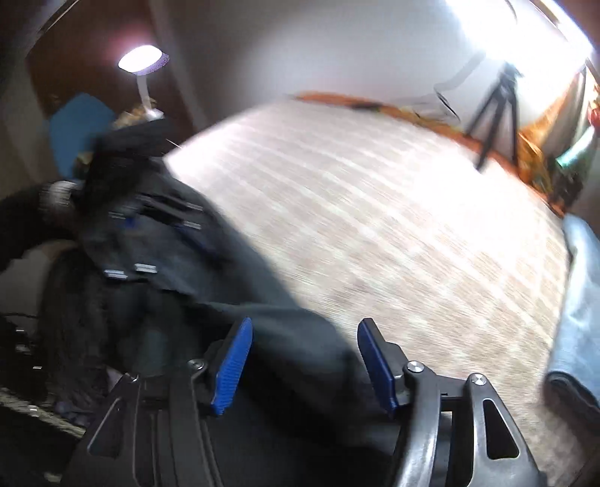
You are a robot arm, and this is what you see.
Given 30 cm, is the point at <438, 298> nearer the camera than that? yes
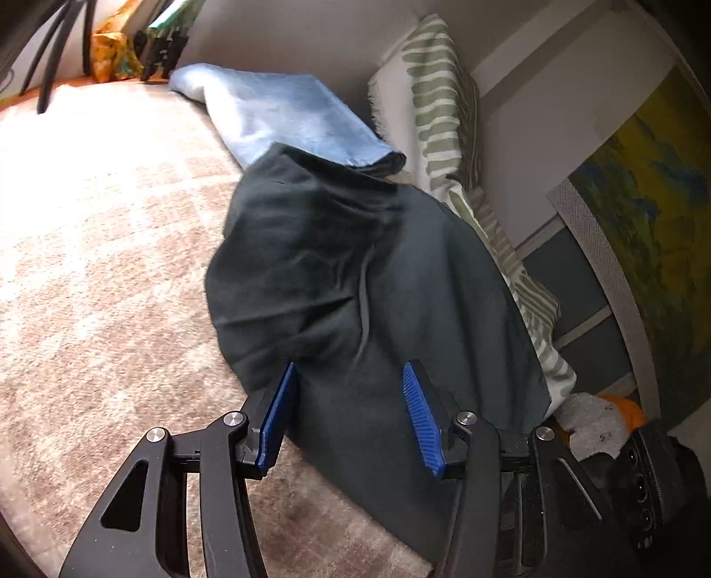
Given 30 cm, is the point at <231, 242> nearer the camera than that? yes
